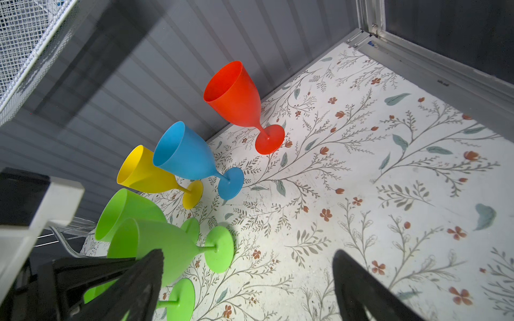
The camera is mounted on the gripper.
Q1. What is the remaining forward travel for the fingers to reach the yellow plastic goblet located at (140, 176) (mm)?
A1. roughly 234 millimetres

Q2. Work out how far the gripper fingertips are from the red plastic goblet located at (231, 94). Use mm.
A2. roughly 227 millimetres

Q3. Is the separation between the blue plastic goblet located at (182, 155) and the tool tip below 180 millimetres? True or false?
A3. false

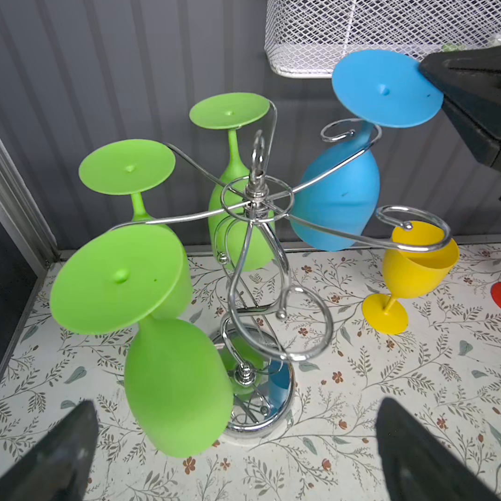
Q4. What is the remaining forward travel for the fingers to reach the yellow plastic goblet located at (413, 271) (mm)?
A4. roughly 285 millimetres

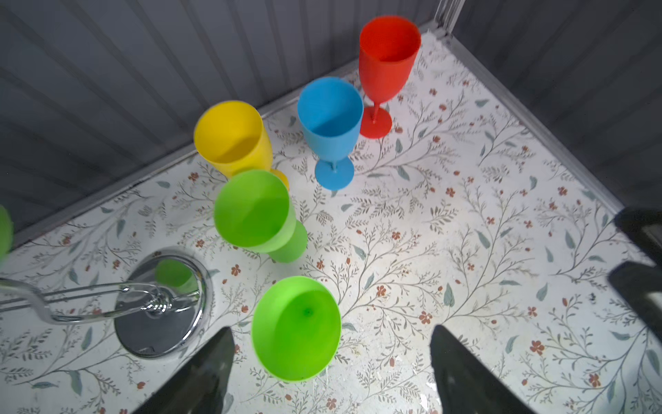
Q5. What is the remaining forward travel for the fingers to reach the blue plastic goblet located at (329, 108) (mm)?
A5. roughly 297 millimetres

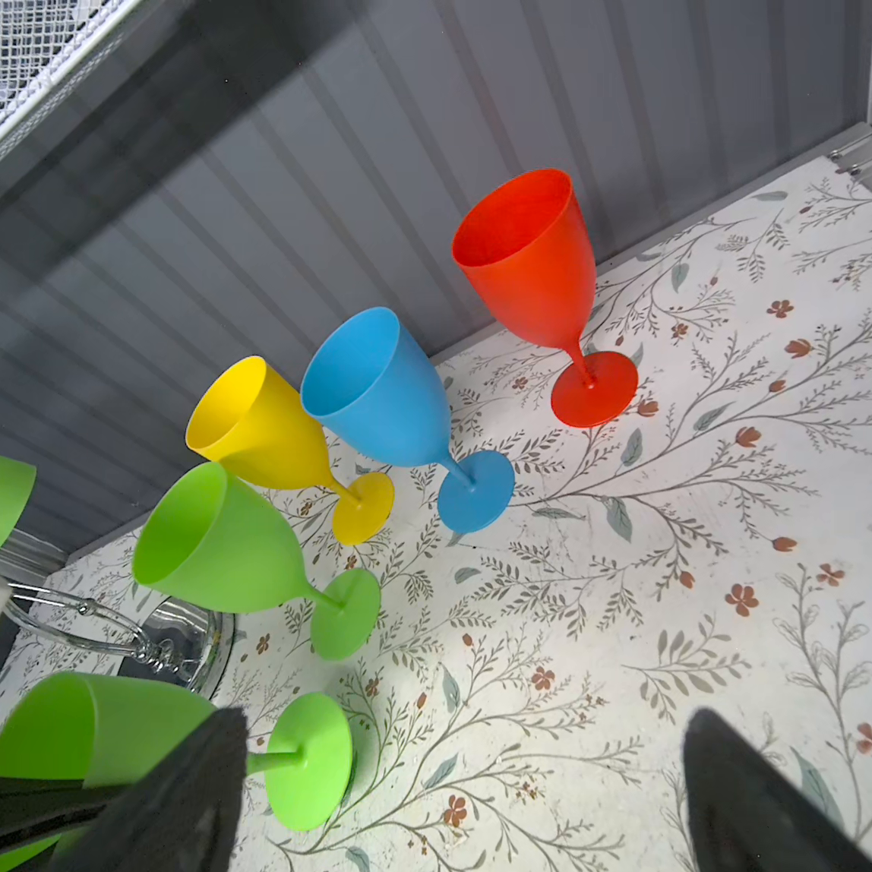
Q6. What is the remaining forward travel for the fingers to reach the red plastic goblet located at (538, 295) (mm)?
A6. roughly 261 millimetres

